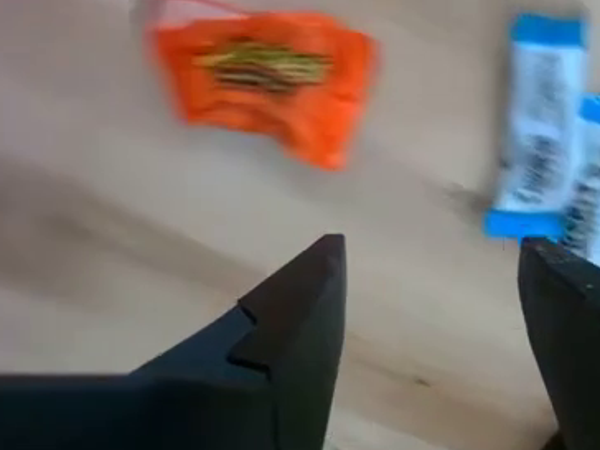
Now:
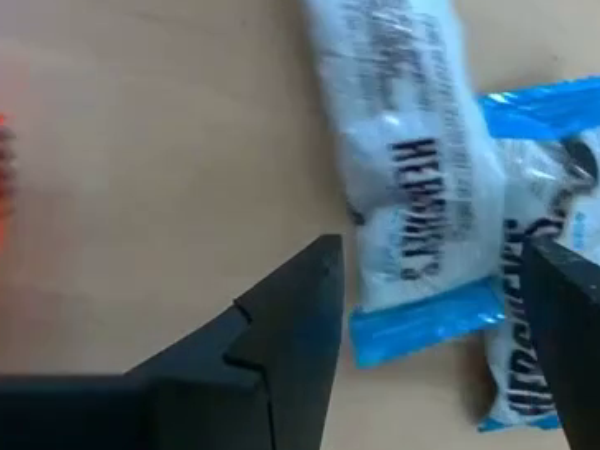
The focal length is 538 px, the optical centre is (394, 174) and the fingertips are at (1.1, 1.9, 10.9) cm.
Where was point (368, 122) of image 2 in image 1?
[526, 124]
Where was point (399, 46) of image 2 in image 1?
[551, 92]
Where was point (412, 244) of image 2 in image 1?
[529, 184]
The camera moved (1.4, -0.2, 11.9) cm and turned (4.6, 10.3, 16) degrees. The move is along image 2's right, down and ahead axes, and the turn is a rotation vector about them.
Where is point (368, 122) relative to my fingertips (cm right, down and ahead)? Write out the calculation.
Same point in image 1: (526, 124)
Lens distortion: too large to triangulate
Depth: about 9.8 cm
Right of the camera = (x - centre x) * depth / focal length = (368 - 394) * 9.8 / 538 = -0.5 cm
Down from the camera = (y - centre y) * depth / focal length = (122 - 174) * 9.8 / 538 = -0.9 cm
Offset = (right, down, depth) - fingertips = (-0.5, -0.9, 9.8) - (1.1, 1.9, 10.9) = (-1.6, -2.8, -1.1) cm
Is that point where the fingertips would close? no
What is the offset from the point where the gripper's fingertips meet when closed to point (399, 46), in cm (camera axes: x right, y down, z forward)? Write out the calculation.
Same point in image 1: (551, 92)
Lens distortion: small
With the camera's turn undone = (551, 92) rotated by (-4.6, -10.3, -16) degrees = (429, 112)
Shift in y = 112 - 46 = 66 px
Pixels from centre = 112 - 174 = -62 px
Depth = (focal length * move down - pixels from centre * move ahead) / shift = (538 * (-0.2) - (-62) * 11.9) / 66 = (-107.6 - (-737.8)) / 66 = 630.2 / 66 = 9.5 cm
Right of the camera = (x - centre x) * depth / focal length = (399 - 394) * 9.5 / 538 = 0.1 cm
Down from the camera = (y - centre y) * depth / focal length = (46 - 174) * 9.5 / 538 = -2.3 cm
Offset = (right, down, depth) - fingertips = (0.1, -2.3, 9.5) - (1.1, 1.9, 10.9) = (-1.0, -4.2, -1.4) cm
Is that point where the fingertips would close? no
